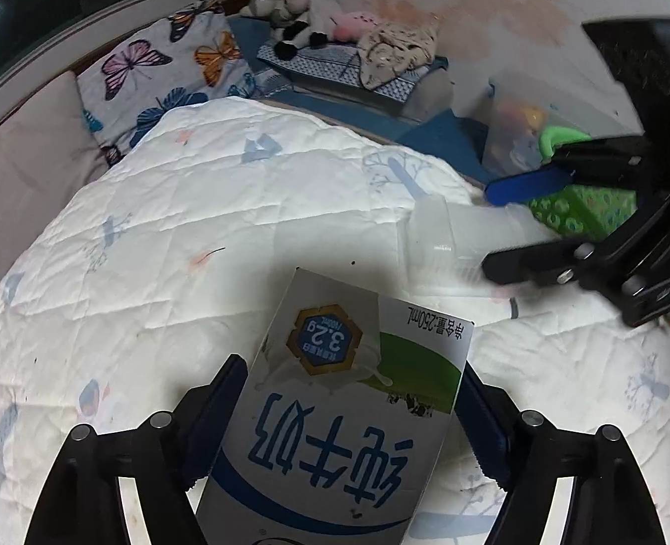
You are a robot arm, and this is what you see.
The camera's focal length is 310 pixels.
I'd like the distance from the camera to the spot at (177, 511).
approximately 42 millimeters
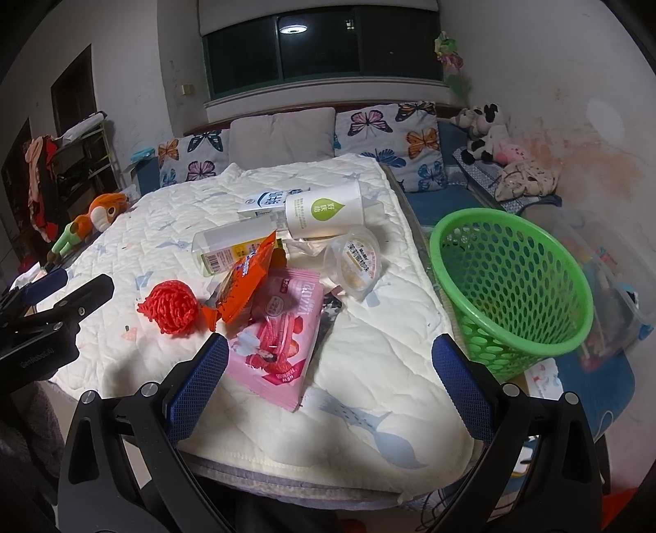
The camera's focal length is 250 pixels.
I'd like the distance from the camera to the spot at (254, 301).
approximately 221 millimeters
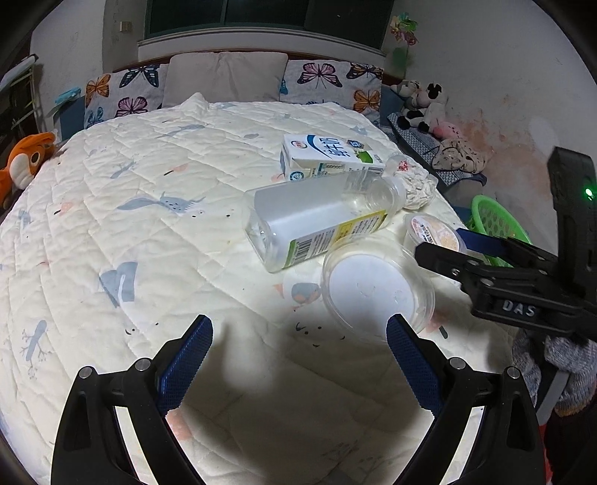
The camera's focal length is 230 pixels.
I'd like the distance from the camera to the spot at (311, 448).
approximately 97 millimeters
